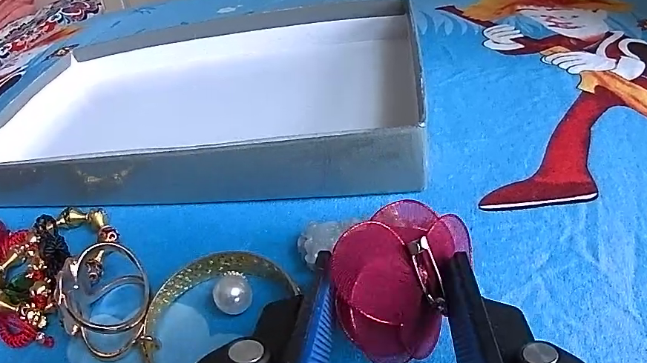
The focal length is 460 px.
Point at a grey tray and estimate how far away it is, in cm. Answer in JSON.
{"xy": [310, 160], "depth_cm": 17.9}
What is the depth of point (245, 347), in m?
0.072
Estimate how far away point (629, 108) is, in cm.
23.5
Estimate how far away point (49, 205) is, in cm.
20.0
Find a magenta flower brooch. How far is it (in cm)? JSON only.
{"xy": [398, 292], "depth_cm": 11.1}
